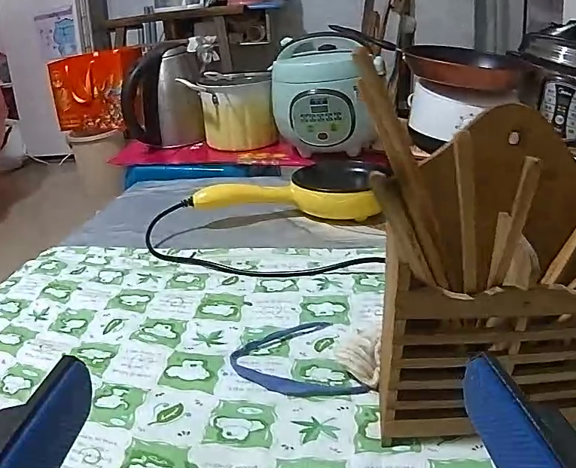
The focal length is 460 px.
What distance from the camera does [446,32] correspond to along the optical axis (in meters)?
1.978

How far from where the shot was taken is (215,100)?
0.881m

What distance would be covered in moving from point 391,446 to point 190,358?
16.8 cm

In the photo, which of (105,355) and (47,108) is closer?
(105,355)

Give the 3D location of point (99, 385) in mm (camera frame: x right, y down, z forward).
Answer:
(-142, 115, 317)

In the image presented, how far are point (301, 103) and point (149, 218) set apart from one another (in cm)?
33.4

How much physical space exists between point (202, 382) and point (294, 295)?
0.447ft

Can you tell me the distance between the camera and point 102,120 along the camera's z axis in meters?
1.796

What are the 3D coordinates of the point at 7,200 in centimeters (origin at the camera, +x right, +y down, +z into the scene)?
(-137.8, -16.4, 197.6)

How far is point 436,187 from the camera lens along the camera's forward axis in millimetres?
252

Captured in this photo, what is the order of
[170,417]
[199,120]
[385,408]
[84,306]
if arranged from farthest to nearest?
1. [199,120]
2. [84,306]
3. [170,417]
4. [385,408]

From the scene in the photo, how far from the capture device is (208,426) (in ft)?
0.920

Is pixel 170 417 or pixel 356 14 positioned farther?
pixel 356 14

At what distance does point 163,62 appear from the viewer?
0.908 metres

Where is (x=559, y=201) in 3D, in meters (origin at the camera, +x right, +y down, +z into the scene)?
(0.165, -0.019, 0.246)

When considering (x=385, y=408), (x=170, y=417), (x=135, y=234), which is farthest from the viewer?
(x=135, y=234)

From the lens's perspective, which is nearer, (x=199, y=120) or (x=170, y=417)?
(x=170, y=417)

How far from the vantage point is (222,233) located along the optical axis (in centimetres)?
58.1

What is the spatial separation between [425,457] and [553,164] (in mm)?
191

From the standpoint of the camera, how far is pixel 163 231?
0.589 metres

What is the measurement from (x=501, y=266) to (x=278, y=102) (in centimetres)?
68.3

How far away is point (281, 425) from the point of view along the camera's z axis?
28.2 cm

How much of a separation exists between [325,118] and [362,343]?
1.768ft
